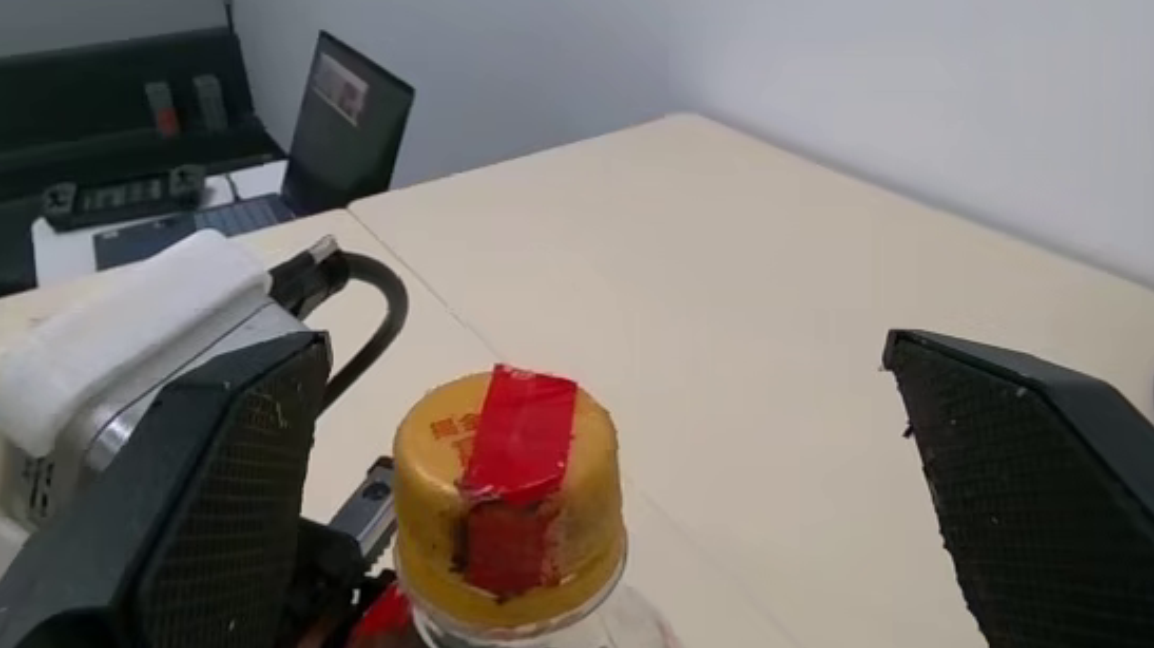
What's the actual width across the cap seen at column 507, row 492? 2.6 centimeters, roughly.
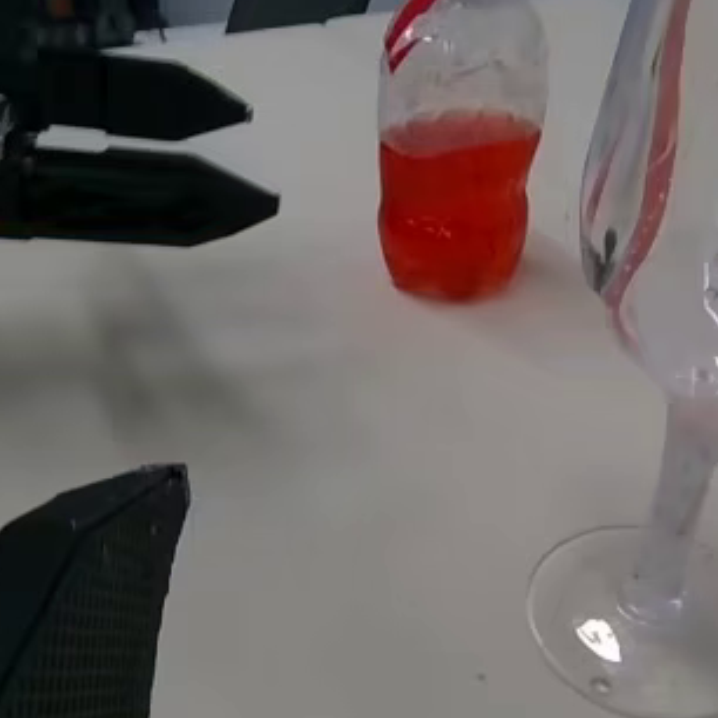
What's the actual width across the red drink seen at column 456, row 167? 6.1 centimeters, roughly.
